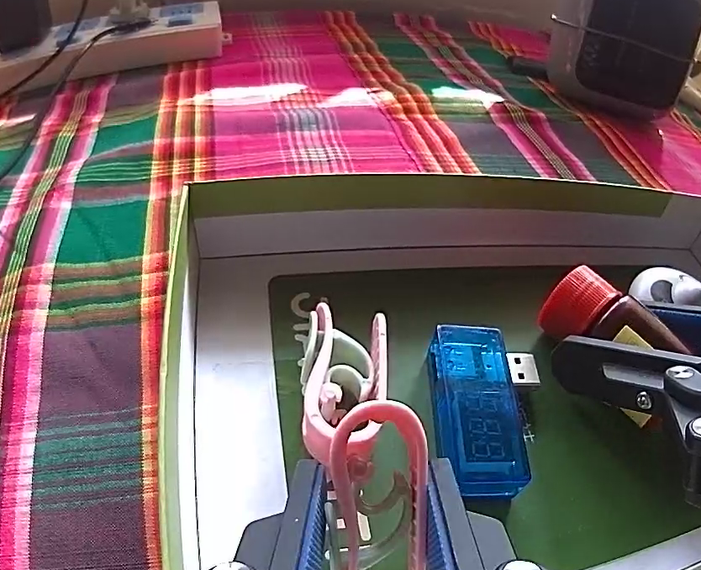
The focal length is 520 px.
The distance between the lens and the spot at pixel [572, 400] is 159 mm.
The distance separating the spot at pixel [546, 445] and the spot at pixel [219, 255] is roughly 131 mm.
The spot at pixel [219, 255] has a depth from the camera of 186 mm.
